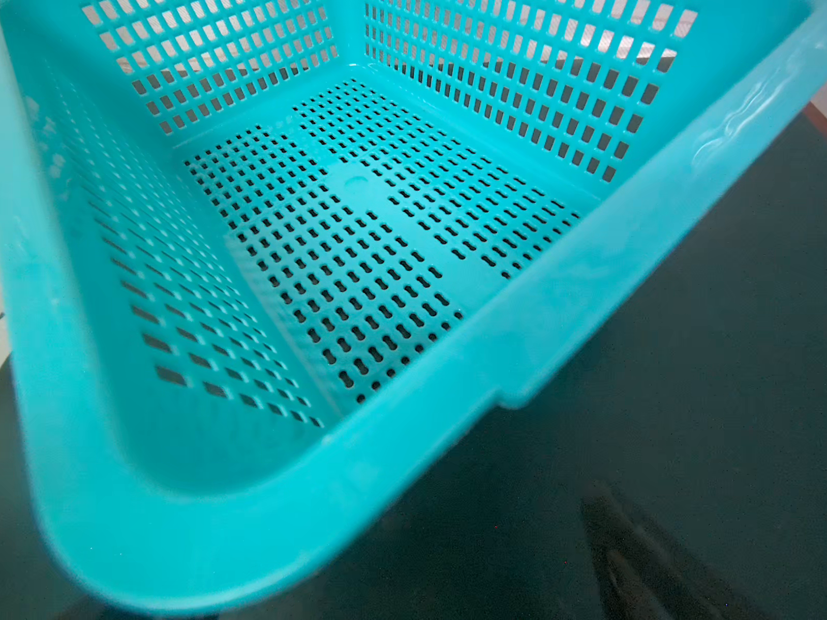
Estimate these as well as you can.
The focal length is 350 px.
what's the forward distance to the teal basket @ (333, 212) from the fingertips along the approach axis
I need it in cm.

That'd be 17.2 centimeters.

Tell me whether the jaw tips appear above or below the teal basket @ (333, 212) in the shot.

The jaw tips appear below the teal basket @ (333, 212) in the shot.

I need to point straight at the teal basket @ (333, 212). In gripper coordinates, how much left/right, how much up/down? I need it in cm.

The gripper should go 5.0 centimeters to the left and 3.4 centimeters up.

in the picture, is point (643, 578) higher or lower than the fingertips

In the picture, point (643, 578) appears lower than the fingertips.

